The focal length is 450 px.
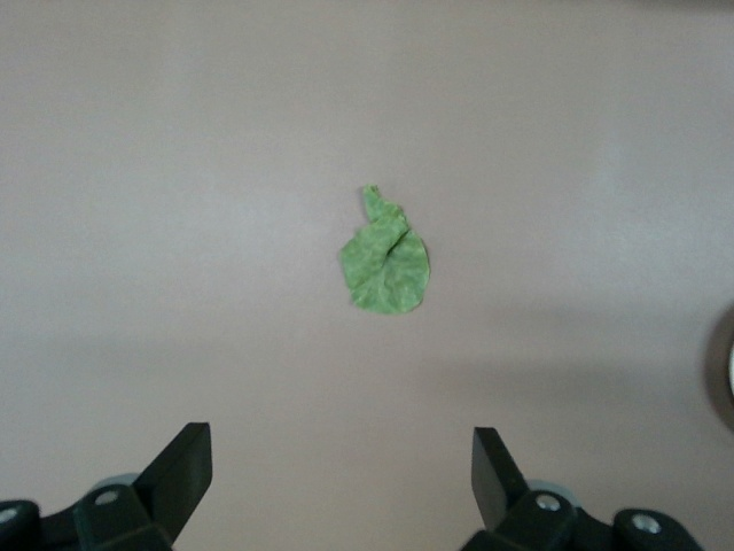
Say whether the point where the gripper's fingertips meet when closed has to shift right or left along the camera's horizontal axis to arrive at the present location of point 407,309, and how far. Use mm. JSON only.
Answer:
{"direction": "right", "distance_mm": 54}

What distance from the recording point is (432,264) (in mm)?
518

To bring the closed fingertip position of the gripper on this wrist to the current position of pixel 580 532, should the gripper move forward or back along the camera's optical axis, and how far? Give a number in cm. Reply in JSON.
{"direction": "back", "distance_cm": 6.5}

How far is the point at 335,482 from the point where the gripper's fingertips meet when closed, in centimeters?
41.3

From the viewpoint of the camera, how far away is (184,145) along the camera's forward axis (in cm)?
53.4

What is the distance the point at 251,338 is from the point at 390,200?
23.3 centimetres

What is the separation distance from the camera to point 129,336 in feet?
1.793

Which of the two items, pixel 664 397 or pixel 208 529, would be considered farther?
pixel 208 529

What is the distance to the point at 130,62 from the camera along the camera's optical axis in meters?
0.535

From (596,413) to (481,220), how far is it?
0.260 m

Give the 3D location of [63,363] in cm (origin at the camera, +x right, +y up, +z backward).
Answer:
(-38.6, -10.4, -55.4)

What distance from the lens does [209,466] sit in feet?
0.489

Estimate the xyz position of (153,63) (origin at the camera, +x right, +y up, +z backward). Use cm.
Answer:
(-26.3, 26.2, -53.3)

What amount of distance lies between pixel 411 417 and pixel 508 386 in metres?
0.119

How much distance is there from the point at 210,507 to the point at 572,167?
23.43 inches

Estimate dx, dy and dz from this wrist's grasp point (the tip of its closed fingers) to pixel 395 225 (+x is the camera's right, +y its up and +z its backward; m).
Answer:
(0.038, 0.123, -0.334)

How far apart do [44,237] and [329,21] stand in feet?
1.440

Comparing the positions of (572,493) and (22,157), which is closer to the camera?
(572,493)

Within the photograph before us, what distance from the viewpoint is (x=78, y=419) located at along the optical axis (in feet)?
1.820

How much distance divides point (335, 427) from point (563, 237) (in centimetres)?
34.7

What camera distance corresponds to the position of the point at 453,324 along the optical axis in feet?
1.701

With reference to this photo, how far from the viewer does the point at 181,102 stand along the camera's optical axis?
0.532 meters

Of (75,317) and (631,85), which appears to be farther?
(75,317)

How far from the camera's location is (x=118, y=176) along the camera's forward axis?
21.28 inches

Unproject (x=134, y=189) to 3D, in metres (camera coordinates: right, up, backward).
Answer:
(-0.288, 0.110, -0.540)
